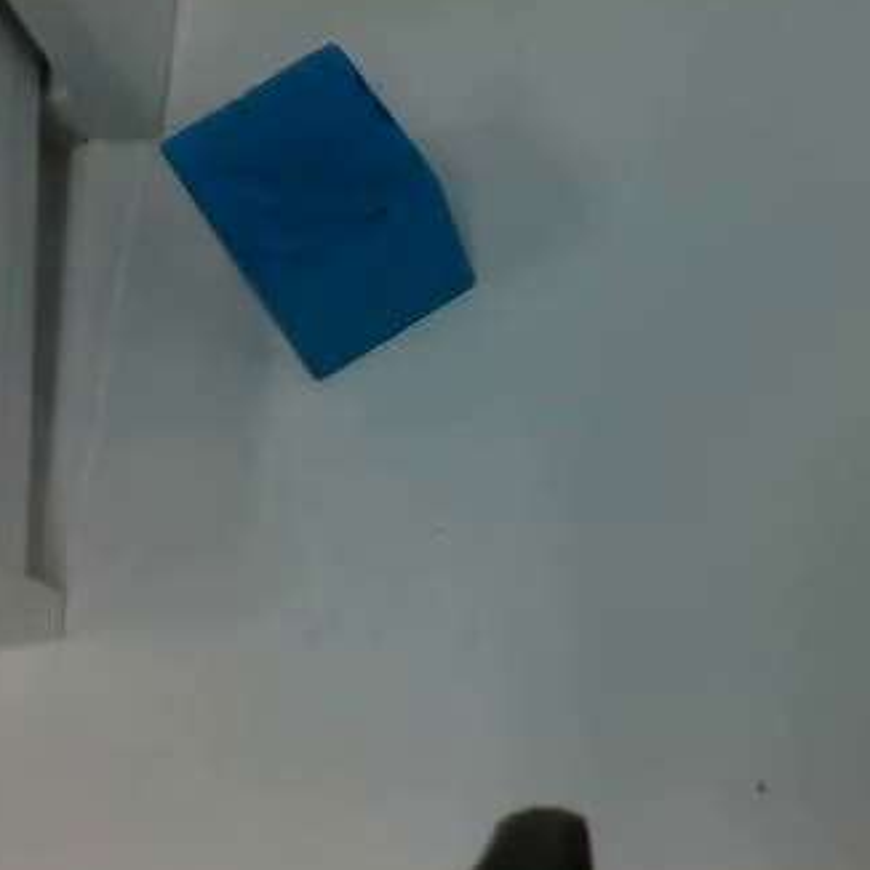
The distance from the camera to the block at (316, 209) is 0.377 meters.
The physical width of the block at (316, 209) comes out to 0.050 meters.
